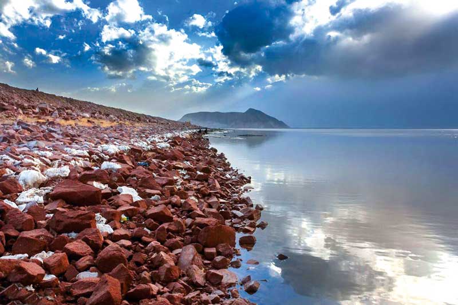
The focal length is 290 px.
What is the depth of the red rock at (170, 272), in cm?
362.7
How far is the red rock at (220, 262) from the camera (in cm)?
444.3
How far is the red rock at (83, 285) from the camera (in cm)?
306.4
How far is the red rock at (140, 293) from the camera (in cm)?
316.8
